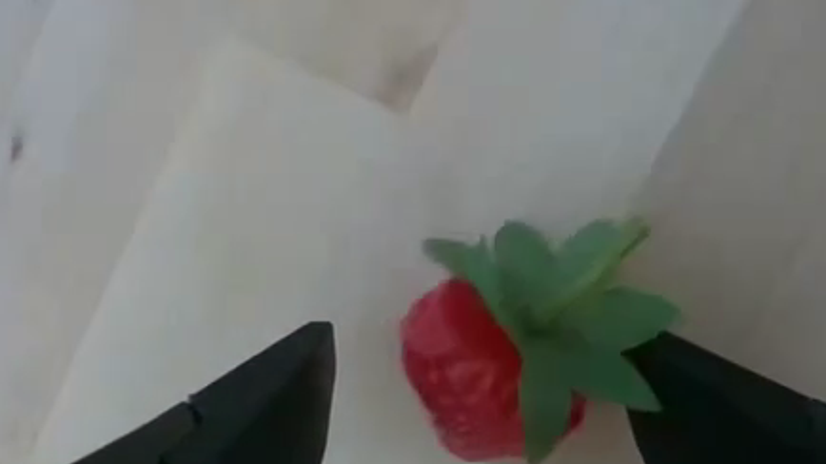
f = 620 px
Straight-line distance from the fingertips of the gripper to the small strawberry at column 518, row 333: greater than 8 millimetres? (Y/N)
Y

Can you tell me whether the red strawberry at column 459, row 348 is more than 9 millimetres from the gripper's fingertips in a straight line? (Y/N)
Y

